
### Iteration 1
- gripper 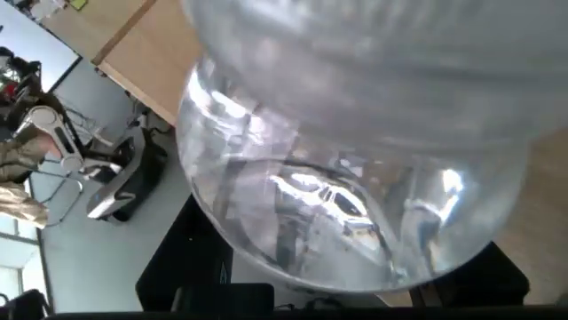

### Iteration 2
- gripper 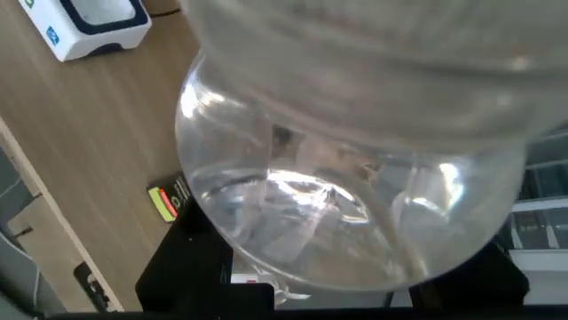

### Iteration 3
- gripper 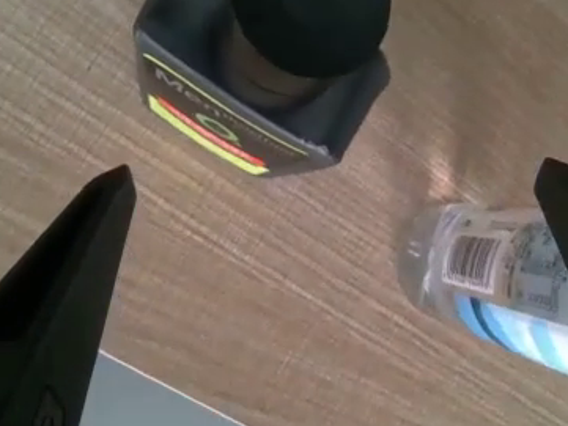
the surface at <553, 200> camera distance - 0.12 meters
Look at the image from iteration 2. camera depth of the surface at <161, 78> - 0.45 meters
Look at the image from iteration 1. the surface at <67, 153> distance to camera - 1.46 meters
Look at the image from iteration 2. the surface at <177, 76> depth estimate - 0.47 meters
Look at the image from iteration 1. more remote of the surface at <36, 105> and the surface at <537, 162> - the surface at <36, 105>
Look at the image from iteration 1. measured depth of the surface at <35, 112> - 1.33 meters
